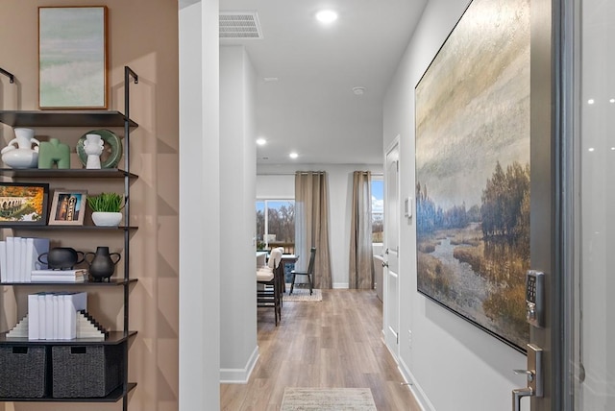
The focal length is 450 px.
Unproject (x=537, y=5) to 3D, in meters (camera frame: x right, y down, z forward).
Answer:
(0.49, -0.42, 0.96)

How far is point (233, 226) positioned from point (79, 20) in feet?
6.53

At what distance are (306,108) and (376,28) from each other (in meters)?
2.36

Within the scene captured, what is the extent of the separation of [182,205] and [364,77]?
3021mm

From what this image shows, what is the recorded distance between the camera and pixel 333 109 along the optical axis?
5.75 metres

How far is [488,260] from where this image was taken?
1.80 metres

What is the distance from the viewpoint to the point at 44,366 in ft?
6.51

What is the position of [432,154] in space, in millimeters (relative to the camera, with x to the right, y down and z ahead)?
(752, -308, 2715)

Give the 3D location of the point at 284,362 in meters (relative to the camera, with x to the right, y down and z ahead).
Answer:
(-0.22, 1.50, 4.31)

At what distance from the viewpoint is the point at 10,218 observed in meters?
2.05

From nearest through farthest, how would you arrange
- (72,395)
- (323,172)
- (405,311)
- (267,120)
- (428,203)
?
1. (72,395)
2. (428,203)
3. (405,311)
4. (267,120)
5. (323,172)

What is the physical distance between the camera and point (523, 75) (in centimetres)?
151

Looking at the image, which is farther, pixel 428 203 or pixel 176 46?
pixel 428 203

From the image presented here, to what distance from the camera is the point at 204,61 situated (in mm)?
2049

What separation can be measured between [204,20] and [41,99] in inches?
34.6

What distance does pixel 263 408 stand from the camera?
3182 mm

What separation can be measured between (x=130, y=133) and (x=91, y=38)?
495mm

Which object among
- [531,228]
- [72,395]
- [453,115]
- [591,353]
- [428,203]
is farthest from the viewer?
[428,203]

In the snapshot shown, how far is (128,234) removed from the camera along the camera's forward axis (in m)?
2.08

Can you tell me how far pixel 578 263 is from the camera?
2.81 feet

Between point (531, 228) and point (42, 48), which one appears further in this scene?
point (42, 48)

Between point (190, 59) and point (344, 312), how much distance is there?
5.66 meters

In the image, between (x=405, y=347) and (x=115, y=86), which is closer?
(x=115, y=86)
